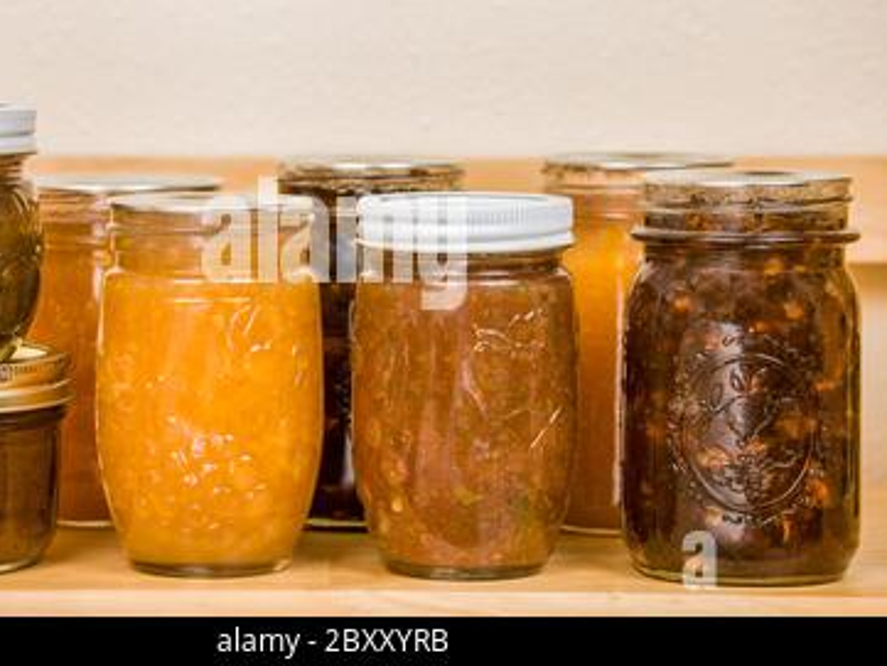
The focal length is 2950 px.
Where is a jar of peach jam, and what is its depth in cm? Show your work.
Location: (210, 382)
Edges: (210, 200), (210, 573)
Size in pixels = 573 - 200 = 373 px
Physical size ≈ 12.3 cm
Distance from the camera = focal length · physical size / size in pixels = 2950 · 12.3 / 373 = 97.3 cm
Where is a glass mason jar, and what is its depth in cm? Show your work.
Location: (745, 379)
Edges: (740, 581), (745, 173)
Size in pixels = √((745 - 740)² + (581 - 173)²) = 408 px
Physical size ≈ 13.2 cm
Distance from the camera = focal length · physical size / size in pixels = 2950 · 13.2 / 408 = 95.4 cm
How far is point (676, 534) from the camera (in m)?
0.964
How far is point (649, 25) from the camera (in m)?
1.163
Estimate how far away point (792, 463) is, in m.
0.952
